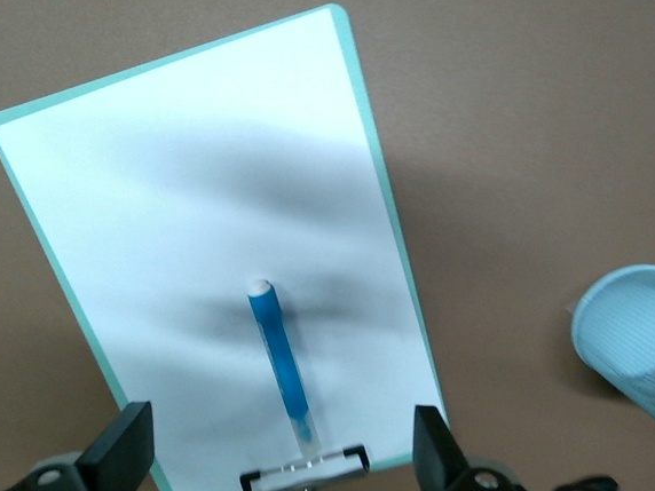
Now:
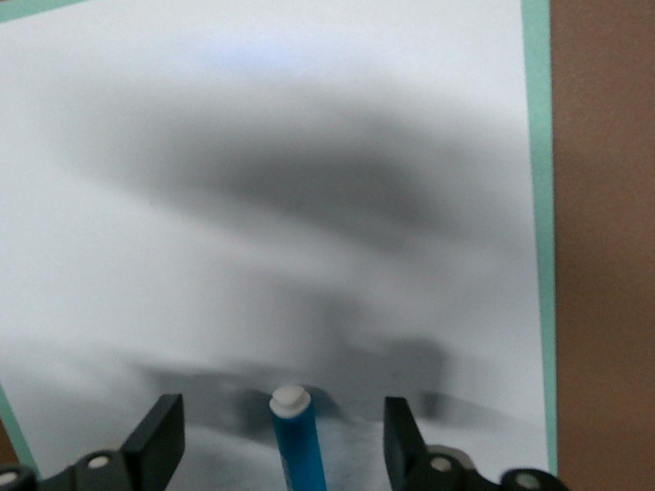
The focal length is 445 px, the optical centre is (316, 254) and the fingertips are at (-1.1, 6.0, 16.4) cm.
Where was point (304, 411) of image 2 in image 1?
[267, 292]
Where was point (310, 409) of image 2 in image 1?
[272, 292]
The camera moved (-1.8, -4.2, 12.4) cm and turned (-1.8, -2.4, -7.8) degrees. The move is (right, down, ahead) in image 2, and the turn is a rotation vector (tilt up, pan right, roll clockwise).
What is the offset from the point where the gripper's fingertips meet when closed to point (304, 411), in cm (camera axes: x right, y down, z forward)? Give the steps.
Match in image 1: (267, 292)
Lens distortion: small
Without the rotation = (267, 292) rotated by (1.8, 2.4, 7.8) degrees = (282, 272)
Disparity in y = 272 - 411 = -139 px
Pixels from centre = 272 - 254 = 18 px
Depth = (focal length · move down - pixels from centre · move ahead) / disparity = (445 · (-4.2) - 18 · 12.4) / (-139) = (-1869 - 223.2) / (-139) = -2092.2 / (-139) = 15.1 cm
Right of the camera = (x - centre x) · depth / focal length = (304 - 316) · 15.1 / 445 = -0.4 cm
Down from the camera = (y - centre y) · depth / focal length = (411 - 254) · 15.1 / 445 = 5.3 cm
From the fingertips = (right, down, depth) - fingertips = (-0.4, 5.3, 15.1) - (-1.1, 6.0, 16.4) = (0.7, -0.7, -1.3) cm
Between the fingers? yes
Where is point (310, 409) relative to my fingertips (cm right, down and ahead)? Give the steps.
Match in image 1: (272, 292)
Lens distortion: small
Without the rotation = (272, 292) rotated by (1.8, 2.4, 7.8) degrees = (287, 273)
Disparity in y = 273 - 409 = -136 px
Pixels from centre = 273 - 254 = 19 px
Depth = (focal length · move down - pixels from centre · move ahead) / disparity = (445 · (-4.2) - 19 · 12.4) / (-136) = (-1869 - 235.6) / (-136) = -2104.6 / (-136) = 15.5 cm
Right of the camera = (x - centre x) · depth / focal length = (310 - 316) · 15.5 / 445 = -0.2 cm
Down from the camera = (y - centre y) · depth / focal length = (409 - 254) · 15.5 / 445 = 5.4 cm
From the fingertips = (right, down, depth) - fingertips = (-0.2, 5.4, 15.5) - (-1.1, 6.0, 16.4) = (0.9, -0.6, -0.9) cm
Between the fingers? yes
